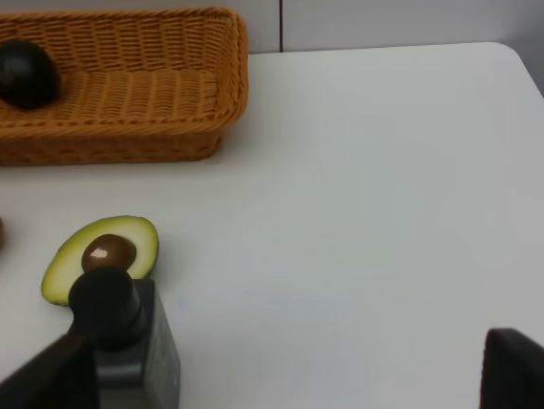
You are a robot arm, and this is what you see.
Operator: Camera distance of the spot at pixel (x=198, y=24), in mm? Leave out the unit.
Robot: 617
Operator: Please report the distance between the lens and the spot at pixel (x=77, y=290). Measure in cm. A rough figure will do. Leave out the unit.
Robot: 29
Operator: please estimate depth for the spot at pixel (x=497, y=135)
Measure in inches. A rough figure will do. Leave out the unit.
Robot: 23
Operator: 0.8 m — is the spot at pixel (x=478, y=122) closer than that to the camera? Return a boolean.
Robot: true
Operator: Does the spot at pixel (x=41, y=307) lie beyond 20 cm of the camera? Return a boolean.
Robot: true
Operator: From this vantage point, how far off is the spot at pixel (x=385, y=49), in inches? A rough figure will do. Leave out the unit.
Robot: 27
